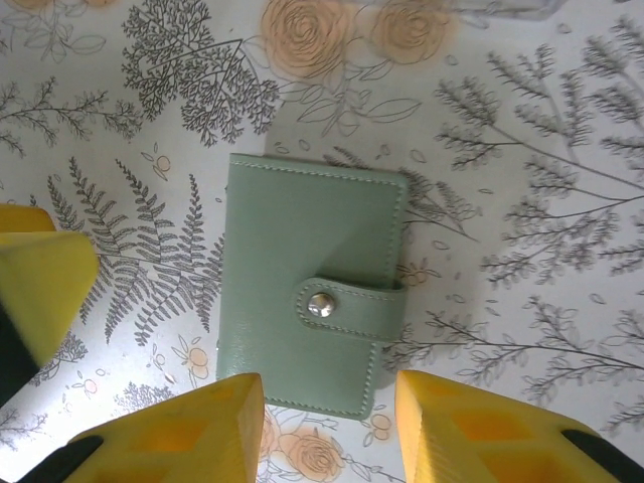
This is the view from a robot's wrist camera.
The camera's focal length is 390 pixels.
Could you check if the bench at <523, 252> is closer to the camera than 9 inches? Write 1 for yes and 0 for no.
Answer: 1
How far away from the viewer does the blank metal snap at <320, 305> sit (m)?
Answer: Estimated at 0.151 metres.
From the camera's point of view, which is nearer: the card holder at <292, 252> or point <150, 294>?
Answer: It looks like the card holder at <292, 252> is nearer.
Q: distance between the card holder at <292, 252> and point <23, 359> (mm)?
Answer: That's roughly 89 millimetres.
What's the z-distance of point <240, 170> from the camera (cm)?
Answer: Its depth is about 15.9 centimetres.
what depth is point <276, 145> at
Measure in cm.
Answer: Somewhere near 17.1 centimetres.
